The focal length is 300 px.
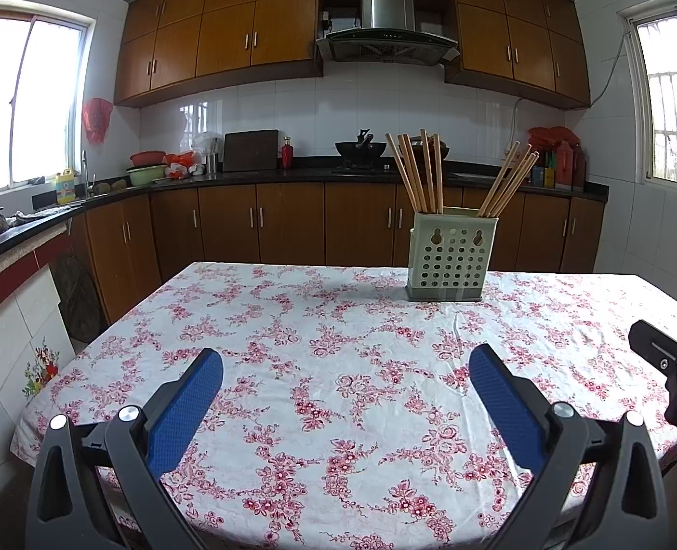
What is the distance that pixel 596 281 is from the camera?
51.6 cm

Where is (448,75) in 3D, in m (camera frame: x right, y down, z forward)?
(0.758, -1.382, 1.624)

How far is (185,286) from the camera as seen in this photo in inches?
19.26

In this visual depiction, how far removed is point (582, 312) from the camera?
0.395m

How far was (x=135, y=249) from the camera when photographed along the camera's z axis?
1479 mm

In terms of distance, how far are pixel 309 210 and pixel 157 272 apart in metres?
1.120

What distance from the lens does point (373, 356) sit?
329 millimetres

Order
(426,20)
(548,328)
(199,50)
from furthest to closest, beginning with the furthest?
(426,20) → (199,50) → (548,328)

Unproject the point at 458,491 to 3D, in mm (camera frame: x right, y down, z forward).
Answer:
(87, 162, 164)

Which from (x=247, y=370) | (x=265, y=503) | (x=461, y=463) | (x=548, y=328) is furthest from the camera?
(x=548, y=328)

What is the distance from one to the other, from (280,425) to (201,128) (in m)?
2.349

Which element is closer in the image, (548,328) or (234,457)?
(234,457)

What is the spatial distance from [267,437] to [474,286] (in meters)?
0.380

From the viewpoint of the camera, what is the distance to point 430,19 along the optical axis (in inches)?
59.38

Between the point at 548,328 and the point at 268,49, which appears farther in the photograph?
the point at 268,49

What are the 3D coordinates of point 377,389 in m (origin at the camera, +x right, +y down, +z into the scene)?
(0.038, 0.114, 0.280)

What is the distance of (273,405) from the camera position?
25.7cm

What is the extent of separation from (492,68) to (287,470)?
2.087m

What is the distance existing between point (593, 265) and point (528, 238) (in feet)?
2.271

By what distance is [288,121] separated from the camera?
188.9 cm

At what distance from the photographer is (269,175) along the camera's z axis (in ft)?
5.146

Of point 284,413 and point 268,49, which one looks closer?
point 284,413

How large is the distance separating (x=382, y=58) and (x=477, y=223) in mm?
1827
